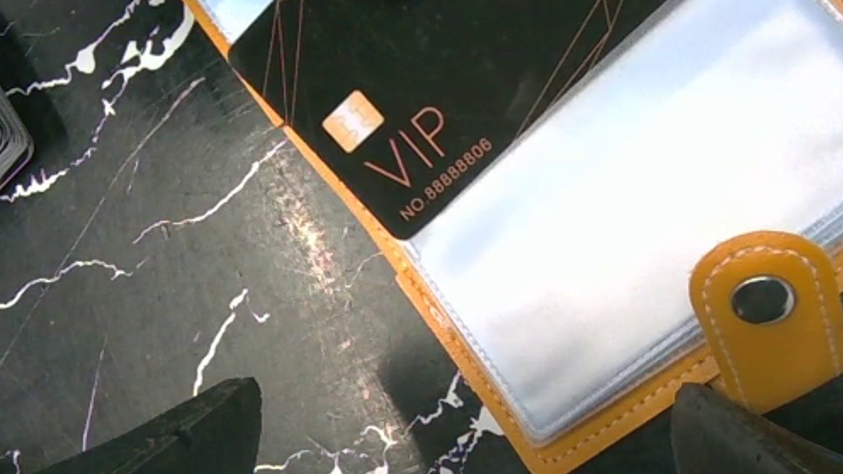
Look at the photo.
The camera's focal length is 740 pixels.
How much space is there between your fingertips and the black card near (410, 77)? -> 0.067 m away.
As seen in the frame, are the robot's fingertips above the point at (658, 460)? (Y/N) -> Y.
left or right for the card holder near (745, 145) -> Right, as far as I can tell.
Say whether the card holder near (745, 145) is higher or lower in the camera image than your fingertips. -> The card holder near (745, 145) is higher in the camera image.
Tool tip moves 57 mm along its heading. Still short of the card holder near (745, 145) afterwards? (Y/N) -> N
